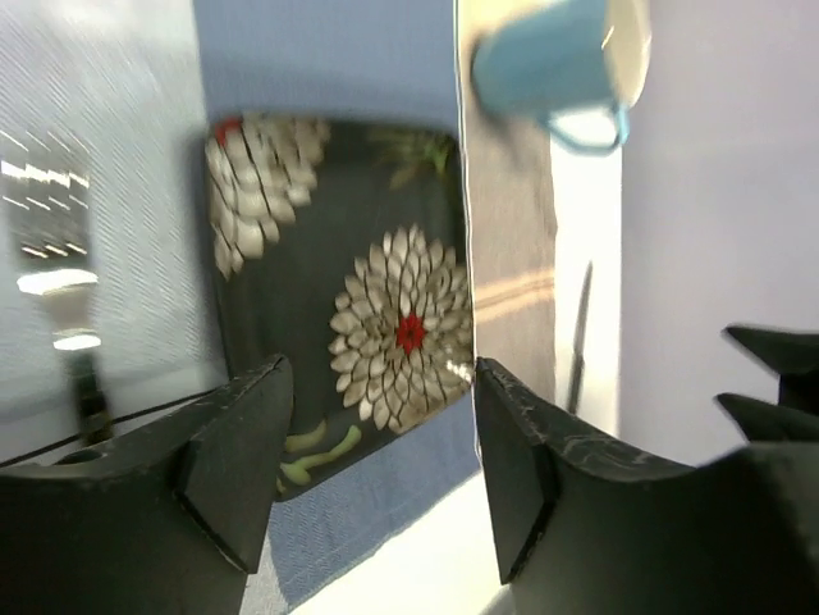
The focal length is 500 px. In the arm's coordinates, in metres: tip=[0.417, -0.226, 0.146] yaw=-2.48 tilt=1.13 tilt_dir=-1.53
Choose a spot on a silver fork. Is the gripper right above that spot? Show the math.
Silver fork: pixel (44, 167)
Going straight down, the gripper lands at: (176, 338)
Error right in the picture ≈ -0.051 m
Error up in the picture ≈ 0.070 m
Picture right, in the arm's axes = (cos(yaw), sin(yaw)) = (cos(-2.48), sin(-2.48)) = (-0.789, -0.614)
Picture up, in the arm's axes = (-sin(yaw), cos(yaw)) = (0.614, -0.789)
Move = error right × picture right + error up × picture up = -0.051 × (-0.789, -0.614) + 0.070 × (0.614, -0.789) = (0.083, -0.024) m
New position = tip + move = (0.417, -0.226) + (0.083, -0.024) = (0.500, -0.250) m
Distance to move = √(0.083² + (-0.024)²) = 0.086 m
Lined up (within 0.02 m)? 0.086 ≥ 0.02, so no
